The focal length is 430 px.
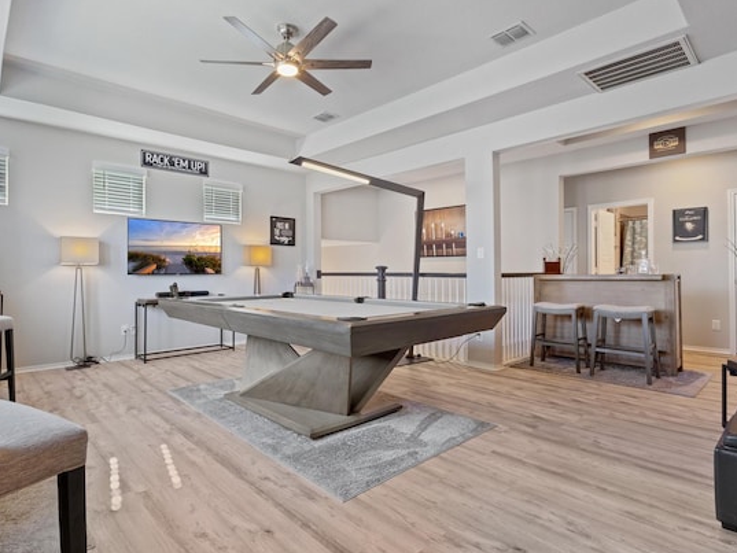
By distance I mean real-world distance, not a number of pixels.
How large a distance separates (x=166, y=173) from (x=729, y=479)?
598 centimetres

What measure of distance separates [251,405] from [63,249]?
298 centimetres

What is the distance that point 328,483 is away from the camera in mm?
2118

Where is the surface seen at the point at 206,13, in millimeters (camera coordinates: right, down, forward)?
(-1249, -2024, 3226)

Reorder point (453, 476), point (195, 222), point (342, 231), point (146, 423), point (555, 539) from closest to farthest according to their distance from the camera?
1. point (555, 539)
2. point (453, 476)
3. point (146, 423)
4. point (195, 222)
5. point (342, 231)

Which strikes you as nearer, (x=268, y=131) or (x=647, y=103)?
(x=647, y=103)

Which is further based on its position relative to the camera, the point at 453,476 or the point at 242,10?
the point at 242,10

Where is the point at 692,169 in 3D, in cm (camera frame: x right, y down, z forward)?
(422, -140, 578)

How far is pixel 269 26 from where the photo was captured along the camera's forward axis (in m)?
3.47

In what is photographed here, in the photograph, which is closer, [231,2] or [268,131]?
[231,2]

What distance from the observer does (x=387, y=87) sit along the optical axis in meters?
4.57

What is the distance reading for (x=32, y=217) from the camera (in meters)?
4.49

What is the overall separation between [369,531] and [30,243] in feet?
15.7

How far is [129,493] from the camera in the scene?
200 cm

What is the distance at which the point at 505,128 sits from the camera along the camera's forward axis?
15.3ft

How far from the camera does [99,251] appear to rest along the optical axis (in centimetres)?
494

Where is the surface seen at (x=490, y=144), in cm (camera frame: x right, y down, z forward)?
(134, -146, 479)

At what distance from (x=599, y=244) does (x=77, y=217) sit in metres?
7.19

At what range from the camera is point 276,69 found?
3371 mm

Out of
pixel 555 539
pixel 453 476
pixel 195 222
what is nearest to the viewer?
pixel 555 539

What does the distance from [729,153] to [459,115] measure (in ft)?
11.9

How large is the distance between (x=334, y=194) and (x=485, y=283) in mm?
3931

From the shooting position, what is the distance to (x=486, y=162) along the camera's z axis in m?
4.83
